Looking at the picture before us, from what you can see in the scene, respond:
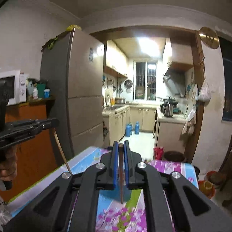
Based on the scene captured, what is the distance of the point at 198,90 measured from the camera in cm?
110.8

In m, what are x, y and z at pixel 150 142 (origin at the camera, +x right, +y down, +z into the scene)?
(0.833, 0.643, 2.553)

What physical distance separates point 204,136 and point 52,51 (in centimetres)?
213.3

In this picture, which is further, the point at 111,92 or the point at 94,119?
the point at 111,92

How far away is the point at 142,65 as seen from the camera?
10.867ft

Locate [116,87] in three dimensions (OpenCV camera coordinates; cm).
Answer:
(1.6, -93.5, 347.7)

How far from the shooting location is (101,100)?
4.479 ft

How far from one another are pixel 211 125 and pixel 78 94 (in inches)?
65.10

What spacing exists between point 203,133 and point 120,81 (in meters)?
2.976

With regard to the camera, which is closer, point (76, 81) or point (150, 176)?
point (150, 176)

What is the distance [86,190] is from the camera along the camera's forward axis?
0.054 m

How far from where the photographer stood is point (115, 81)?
337.2 centimetres

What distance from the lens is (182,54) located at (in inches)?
48.90

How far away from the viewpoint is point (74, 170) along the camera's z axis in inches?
21.41

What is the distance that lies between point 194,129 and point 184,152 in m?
0.527

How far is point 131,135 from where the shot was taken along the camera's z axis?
3045 mm
